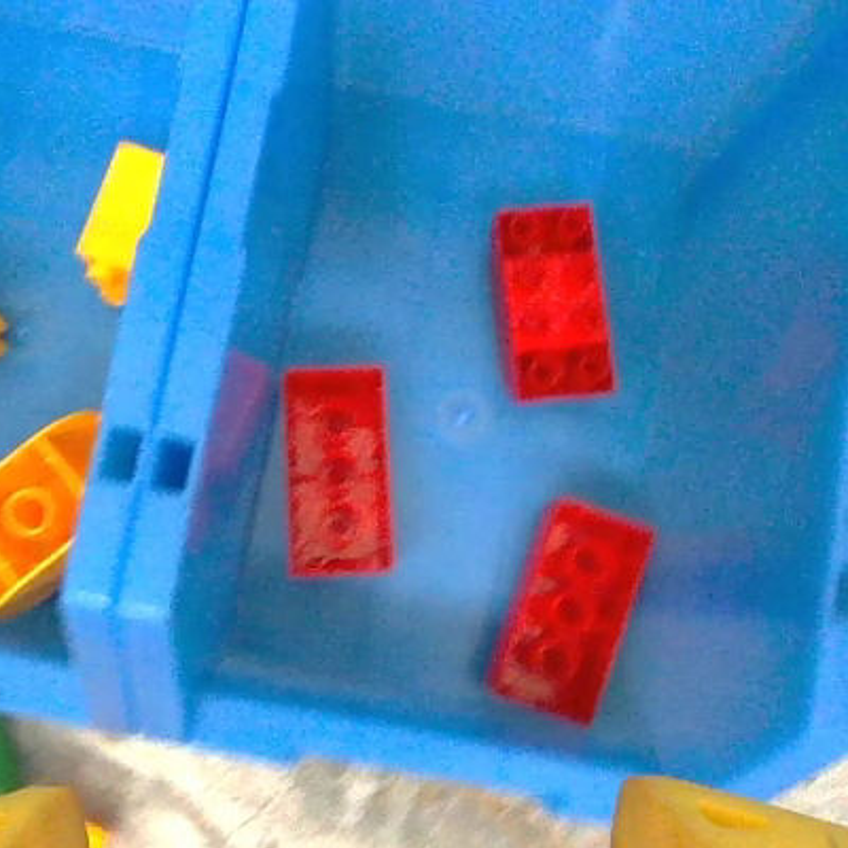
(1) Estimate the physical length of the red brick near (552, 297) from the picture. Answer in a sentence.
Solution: The maximum extent of the red brick near (552, 297) is roughly 63 mm.
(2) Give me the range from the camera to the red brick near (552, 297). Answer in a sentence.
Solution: The distance from the camera to the red brick near (552, 297) is 265 mm.
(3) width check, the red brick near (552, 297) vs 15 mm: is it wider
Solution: Yes.
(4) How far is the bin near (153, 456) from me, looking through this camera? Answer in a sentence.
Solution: In camera coordinates, the bin near (153, 456) has a depth of 168 mm.
